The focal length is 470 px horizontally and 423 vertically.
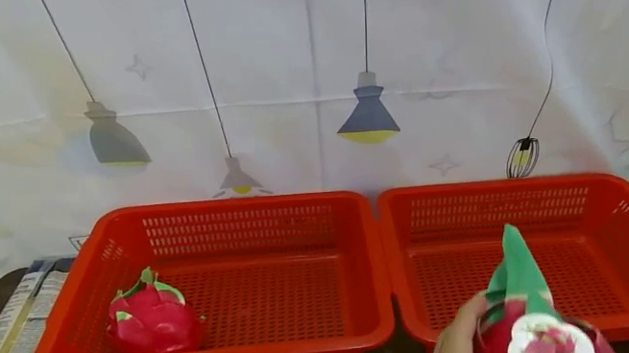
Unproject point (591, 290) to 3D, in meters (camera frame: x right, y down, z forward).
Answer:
(0.360, 0.162, 0.568)

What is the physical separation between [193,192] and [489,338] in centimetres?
47.4

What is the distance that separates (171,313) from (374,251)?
0.774 feet

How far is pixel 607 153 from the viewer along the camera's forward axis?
61.1 centimetres

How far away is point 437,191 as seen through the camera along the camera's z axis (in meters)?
0.612

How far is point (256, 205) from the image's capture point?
2.181 feet

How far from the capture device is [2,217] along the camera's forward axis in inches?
27.47

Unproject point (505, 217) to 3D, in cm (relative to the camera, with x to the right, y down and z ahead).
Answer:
(27.2, 6.3, 64.8)

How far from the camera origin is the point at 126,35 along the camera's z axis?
1.710 feet

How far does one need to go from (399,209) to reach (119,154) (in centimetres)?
35.8

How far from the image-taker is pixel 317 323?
575 millimetres

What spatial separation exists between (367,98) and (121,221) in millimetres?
366

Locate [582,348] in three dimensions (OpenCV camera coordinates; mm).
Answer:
(145, 102, 232)

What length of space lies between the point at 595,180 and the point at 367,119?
32.2 centimetres

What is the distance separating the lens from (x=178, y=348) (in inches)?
19.64

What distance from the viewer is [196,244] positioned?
69.0 centimetres

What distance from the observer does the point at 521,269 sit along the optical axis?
31.8 centimetres
